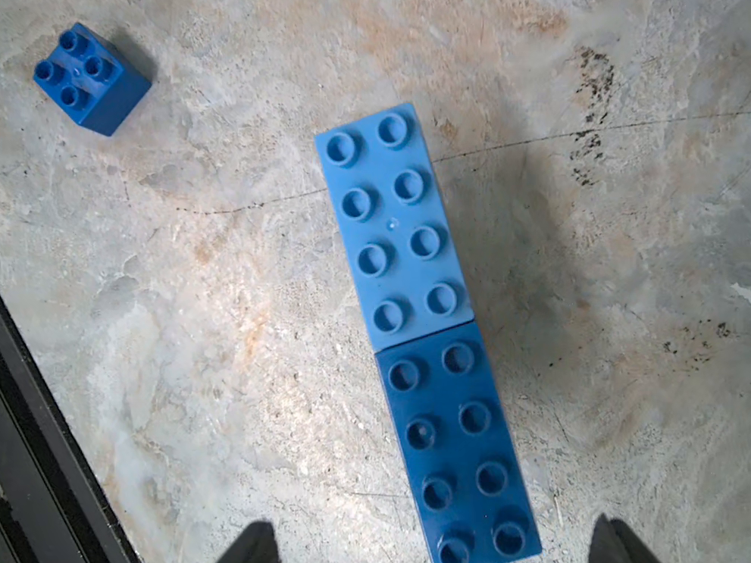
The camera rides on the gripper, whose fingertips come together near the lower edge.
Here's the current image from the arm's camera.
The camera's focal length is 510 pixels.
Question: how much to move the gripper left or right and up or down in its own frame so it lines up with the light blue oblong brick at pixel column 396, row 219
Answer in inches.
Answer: left by 0.3in, then up by 1.2in

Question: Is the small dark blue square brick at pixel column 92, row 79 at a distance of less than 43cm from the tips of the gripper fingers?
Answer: yes

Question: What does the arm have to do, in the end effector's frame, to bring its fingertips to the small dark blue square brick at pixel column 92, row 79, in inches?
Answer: left by 5.6in, then up by 2.1in, then forward by 6.5in

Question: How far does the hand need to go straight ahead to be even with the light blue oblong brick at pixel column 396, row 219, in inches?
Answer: about 3.0in

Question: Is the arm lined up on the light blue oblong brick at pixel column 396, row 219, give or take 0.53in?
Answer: no

